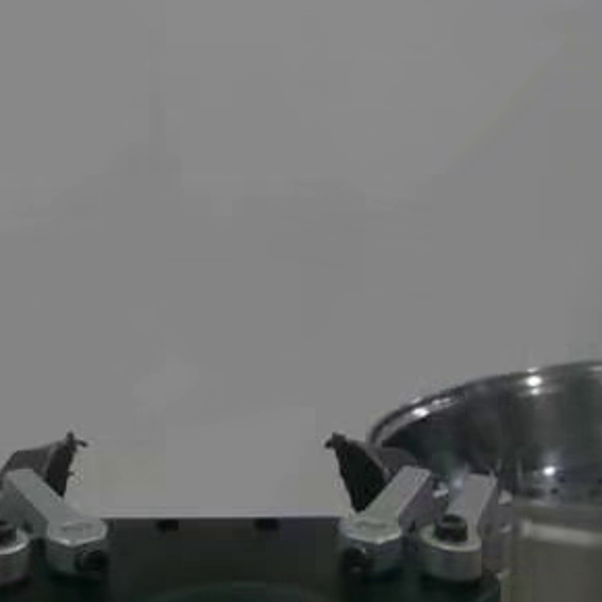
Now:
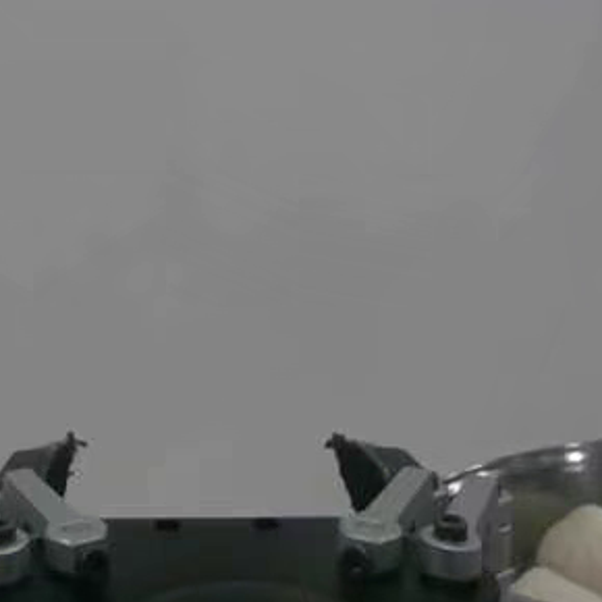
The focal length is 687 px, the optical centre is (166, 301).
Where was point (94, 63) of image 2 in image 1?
[58, 3]
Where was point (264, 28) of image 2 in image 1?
out of view
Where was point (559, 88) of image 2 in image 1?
[520, 28]
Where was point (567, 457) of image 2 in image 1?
[526, 382]
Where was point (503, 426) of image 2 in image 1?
[465, 361]
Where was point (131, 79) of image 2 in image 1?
[97, 20]
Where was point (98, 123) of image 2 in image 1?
[64, 65]
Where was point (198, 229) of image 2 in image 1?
[166, 172]
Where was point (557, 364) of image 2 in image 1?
[516, 300]
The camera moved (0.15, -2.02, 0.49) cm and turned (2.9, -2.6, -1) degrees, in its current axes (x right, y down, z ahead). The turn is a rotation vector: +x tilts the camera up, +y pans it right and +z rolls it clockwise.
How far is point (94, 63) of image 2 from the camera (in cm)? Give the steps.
In image 1: (58, 3)
Lens distortion: small
With the camera's turn undone = (58, 3) rotated by (-2.9, 2.6, 1) degrees = (96, 44)
Shift in y = 44 - 63 = -19 px
Pixels from centre = 44 - 301 = -257 px
Depth = (focal length * move down - pixels from centre * move ahead) / shift = (687 * (-2.02) - (-257) * 0.49) / (-19) = (-1387.74 - (-125.93)) / (-19) = -1261.81 / (-19) = 66.4 cm
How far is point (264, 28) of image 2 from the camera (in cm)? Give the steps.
In image 1: out of view, so can't triangulate
Depth ≈ 65.0 cm
